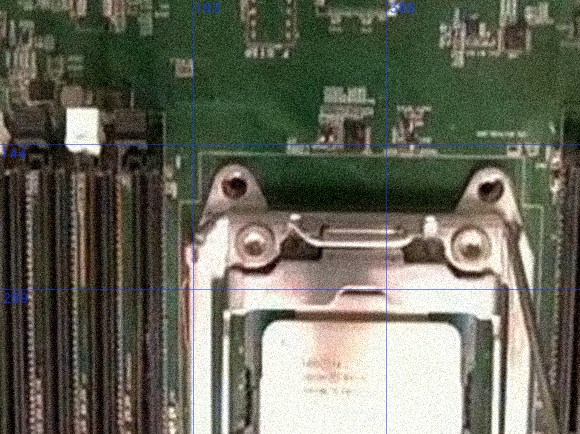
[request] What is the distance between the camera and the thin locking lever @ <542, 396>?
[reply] about 18.9 centimeters
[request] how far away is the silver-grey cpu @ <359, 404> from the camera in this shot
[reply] about 18.5 centimeters
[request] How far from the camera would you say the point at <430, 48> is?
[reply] about 18.3 centimeters
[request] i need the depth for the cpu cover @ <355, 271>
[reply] about 18.2 centimeters
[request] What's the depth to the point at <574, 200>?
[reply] about 18.2 centimeters
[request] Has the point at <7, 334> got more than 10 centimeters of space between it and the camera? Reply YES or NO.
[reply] YES
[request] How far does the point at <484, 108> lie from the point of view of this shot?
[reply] about 18.4 centimeters
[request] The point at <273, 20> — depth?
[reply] about 18.3 centimeters
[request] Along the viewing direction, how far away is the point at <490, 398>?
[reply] about 18.9 centimeters
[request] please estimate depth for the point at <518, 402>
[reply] about 19.0 centimeters
